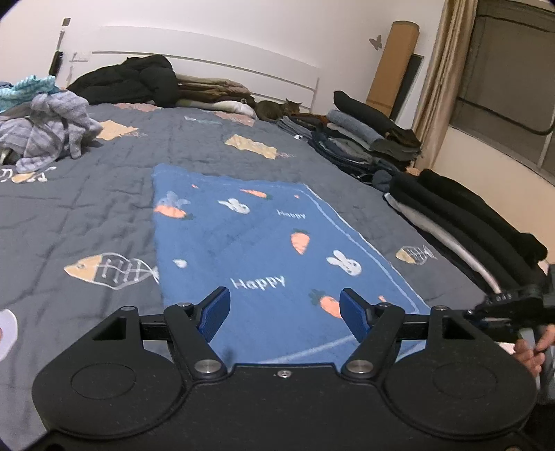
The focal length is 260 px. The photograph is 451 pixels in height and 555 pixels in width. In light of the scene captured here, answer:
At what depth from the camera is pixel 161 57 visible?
1130 millimetres

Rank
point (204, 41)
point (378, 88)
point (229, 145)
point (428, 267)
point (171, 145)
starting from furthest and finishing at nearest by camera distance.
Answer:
point (378, 88) → point (204, 41) → point (229, 145) → point (171, 145) → point (428, 267)

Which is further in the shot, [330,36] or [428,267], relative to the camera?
[330,36]

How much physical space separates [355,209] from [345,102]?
560 millimetres

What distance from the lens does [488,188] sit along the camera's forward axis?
1219mm

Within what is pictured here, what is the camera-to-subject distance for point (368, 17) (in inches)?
63.50

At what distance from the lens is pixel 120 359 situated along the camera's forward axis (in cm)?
5.4

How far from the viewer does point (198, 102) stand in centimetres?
125.3

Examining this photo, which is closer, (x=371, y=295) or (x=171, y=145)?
(x=371, y=295)

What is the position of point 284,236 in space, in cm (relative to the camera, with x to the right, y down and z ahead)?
(-0.2, 1.2, 39.1)

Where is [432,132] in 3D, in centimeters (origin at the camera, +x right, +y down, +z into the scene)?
(99.8, -65.5, 147.2)

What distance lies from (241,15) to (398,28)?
1318mm

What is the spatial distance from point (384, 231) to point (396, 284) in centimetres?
21.7

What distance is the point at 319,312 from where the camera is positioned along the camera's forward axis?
259 mm

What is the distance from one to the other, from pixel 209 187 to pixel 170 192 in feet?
0.320

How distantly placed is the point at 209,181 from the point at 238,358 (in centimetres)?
36.8

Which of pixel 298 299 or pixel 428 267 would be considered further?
pixel 428 267

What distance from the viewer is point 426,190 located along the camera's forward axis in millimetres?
603

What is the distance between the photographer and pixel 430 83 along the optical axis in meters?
1.415

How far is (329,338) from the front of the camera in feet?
0.760

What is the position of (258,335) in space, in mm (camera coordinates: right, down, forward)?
(-24, 93, 210)

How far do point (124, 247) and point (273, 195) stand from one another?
0.308m

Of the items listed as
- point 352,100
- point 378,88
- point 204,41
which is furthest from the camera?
point 378,88
